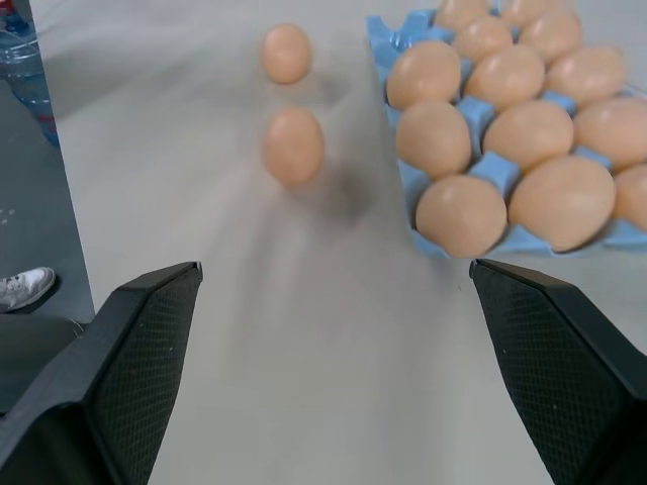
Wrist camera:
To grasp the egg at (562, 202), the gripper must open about 4.0 centimeters.
